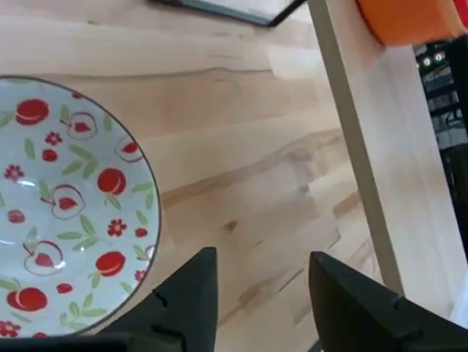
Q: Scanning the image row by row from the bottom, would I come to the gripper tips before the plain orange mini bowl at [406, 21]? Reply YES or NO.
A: YES.
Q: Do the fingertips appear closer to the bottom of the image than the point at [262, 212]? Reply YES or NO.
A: YES.
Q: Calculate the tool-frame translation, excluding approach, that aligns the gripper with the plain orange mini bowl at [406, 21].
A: Right: 0.106 m, then up: 0.089 m.
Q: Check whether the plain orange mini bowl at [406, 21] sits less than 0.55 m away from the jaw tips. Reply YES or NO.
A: YES.
